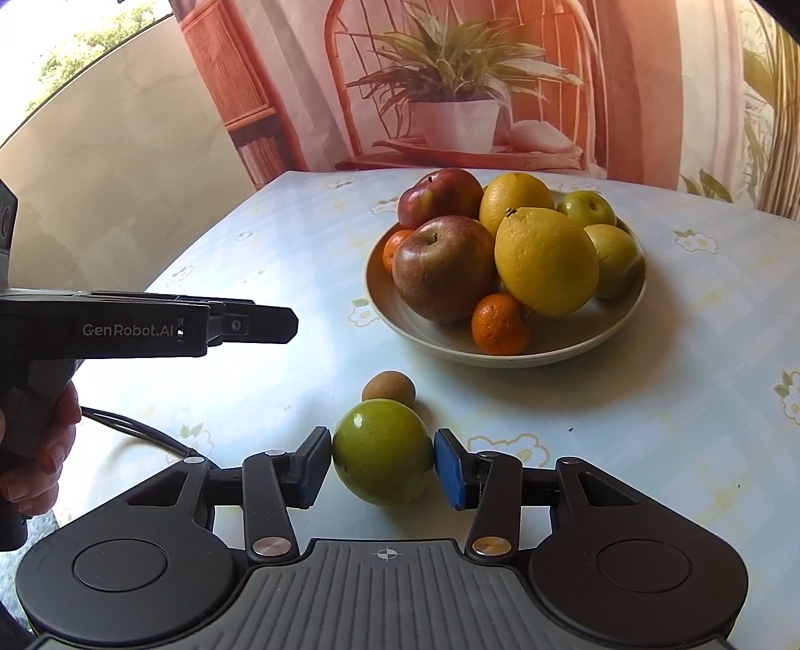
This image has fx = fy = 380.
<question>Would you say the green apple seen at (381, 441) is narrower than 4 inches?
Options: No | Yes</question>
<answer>Yes</answer>
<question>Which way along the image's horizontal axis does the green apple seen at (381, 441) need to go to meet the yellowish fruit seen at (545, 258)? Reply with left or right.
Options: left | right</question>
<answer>right</answer>
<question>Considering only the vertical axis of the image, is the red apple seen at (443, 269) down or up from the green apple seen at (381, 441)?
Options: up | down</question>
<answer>up</answer>
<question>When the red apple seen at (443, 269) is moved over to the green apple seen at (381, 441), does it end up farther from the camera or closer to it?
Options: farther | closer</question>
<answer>closer</answer>
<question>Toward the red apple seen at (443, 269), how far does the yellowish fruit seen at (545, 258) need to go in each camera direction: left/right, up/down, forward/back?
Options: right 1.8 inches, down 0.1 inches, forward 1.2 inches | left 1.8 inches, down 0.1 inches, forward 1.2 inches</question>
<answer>left 1.8 inches, down 0.1 inches, forward 1.2 inches</answer>
